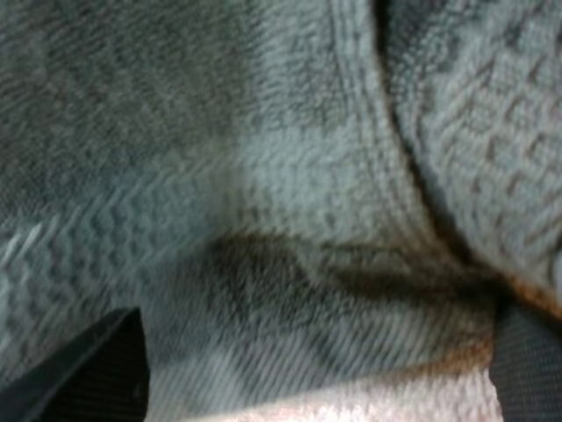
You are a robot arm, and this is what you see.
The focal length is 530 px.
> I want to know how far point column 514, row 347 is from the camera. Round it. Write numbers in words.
Ten centimetres
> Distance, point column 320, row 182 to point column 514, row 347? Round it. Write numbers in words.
Five centimetres
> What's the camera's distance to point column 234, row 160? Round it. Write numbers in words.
Thirteen centimetres
